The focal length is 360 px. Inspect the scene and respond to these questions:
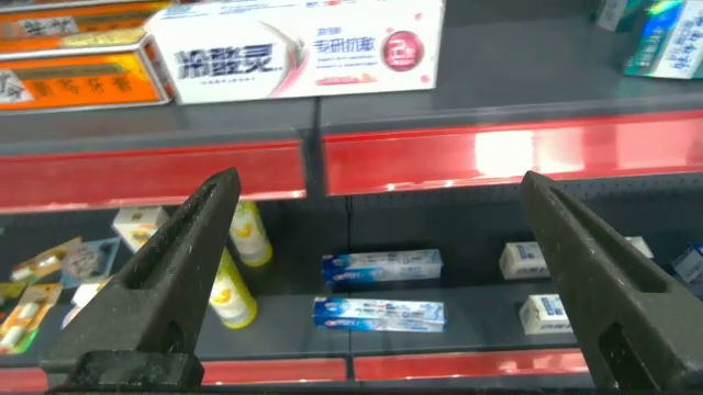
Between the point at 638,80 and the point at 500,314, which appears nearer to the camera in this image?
the point at 638,80

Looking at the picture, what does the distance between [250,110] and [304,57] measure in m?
0.055

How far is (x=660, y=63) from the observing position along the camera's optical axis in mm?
248

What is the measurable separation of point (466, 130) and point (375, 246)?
46.4 centimetres

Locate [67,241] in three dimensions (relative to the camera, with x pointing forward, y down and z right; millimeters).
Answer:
(756, 82, -589)

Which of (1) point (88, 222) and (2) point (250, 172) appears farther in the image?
(1) point (88, 222)

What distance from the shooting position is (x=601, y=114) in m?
0.239

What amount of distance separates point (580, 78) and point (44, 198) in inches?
15.77

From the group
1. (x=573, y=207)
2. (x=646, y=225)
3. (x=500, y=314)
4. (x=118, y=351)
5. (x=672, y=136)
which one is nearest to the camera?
(x=118, y=351)

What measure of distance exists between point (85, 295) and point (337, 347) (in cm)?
37.3

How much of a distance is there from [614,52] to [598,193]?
1.677 ft

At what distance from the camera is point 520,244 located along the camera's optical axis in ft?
1.972

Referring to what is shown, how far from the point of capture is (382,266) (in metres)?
0.617

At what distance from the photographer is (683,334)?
6.9 cm

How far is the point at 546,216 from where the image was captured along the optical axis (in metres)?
0.112

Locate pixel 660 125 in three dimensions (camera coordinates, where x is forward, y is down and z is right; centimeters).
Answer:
(23.6, -5.1, 20.5)

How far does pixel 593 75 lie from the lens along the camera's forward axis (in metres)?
0.264

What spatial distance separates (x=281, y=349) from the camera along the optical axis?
0.576 m

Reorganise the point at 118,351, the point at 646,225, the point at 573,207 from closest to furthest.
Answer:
the point at 118,351 < the point at 573,207 < the point at 646,225

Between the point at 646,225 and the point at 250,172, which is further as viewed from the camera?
the point at 646,225

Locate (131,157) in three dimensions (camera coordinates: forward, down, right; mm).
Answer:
(251, -32, -151)

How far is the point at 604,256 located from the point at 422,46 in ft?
0.647

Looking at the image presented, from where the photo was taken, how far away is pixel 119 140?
0.814ft
